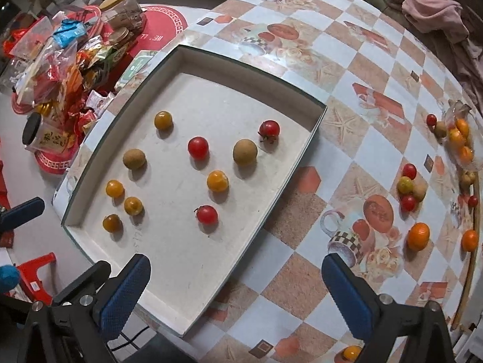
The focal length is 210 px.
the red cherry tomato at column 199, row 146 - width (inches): 1
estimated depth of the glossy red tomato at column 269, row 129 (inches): 8
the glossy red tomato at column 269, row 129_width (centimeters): 2
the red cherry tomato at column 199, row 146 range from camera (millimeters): 206
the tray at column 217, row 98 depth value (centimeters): 23
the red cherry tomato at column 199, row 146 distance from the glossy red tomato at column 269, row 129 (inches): 3
